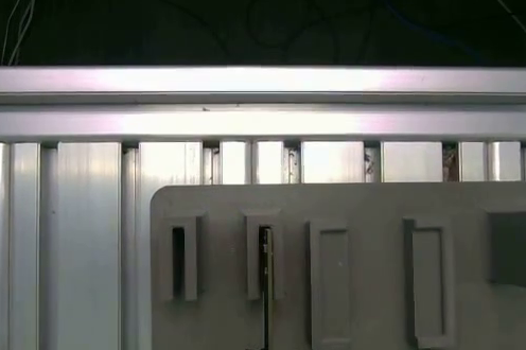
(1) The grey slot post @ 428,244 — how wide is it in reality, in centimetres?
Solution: 2.1 centimetres or so.
